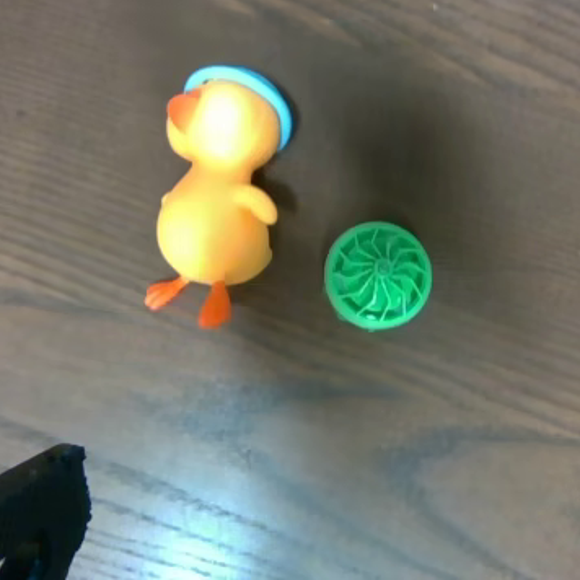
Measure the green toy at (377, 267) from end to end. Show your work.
Real size ≈ 5.2 cm
Endpoints: (377, 222), (377, 329)
Size in the image = 329 - 222 = 107 px
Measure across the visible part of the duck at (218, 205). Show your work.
Real size ≈ 12.0 cm
Endpoints: (205, 328), (234, 67)
Size in the image = √((234 - 205)² + (328 - 67)²) = 263 px
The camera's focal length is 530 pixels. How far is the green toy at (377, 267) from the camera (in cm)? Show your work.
Distance from the camera = focal length · real size / size in the image = 530 · 5.2 / 107 = 25.8 cm
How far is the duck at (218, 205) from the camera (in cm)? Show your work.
Distance from the camera = focal length · real size / size in the image = 530 · 12.0 / 263 = 24.2 cm
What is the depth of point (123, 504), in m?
0.249
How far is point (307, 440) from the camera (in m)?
0.262
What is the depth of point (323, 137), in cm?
28.9
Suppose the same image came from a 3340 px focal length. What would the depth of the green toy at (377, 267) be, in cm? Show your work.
Distance from the camera = focal length · real size / size in the image = 3340 · 5.2 / 107 = 162.3 cm
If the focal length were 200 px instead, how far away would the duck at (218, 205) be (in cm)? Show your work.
Distance from the camera = focal length · real size / size in the image = 200 · 12.0 / 263 = 9.1 cm
